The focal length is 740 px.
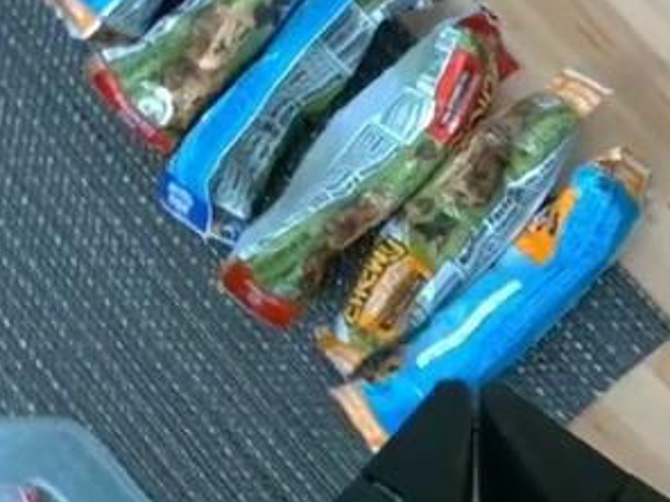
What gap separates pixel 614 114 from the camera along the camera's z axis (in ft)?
0.86

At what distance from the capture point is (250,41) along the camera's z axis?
10.52 inches

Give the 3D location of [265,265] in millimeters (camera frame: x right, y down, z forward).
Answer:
(-22, 5, 246)

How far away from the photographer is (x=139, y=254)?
0.945 feet

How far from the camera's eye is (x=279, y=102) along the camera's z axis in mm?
267

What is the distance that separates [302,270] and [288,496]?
0.09 metres

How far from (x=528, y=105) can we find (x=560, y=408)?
0.352 feet

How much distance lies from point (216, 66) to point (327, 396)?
4.94 inches

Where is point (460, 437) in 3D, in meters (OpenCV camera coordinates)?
(0.015, 0.022, 0.083)

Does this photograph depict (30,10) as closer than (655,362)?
No

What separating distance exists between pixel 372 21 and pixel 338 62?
1.8 centimetres

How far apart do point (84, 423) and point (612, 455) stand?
197mm

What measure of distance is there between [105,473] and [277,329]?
82 mm

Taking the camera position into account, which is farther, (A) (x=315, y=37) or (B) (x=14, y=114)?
(B) (x=14, y=114)

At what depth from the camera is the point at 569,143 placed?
24.0cm

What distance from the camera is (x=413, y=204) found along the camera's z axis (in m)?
0.25

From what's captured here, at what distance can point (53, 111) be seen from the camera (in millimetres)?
299

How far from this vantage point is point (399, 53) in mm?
278

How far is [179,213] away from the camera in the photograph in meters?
0.27

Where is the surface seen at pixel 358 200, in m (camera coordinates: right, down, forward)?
(0.009, -0.017, 0.248)
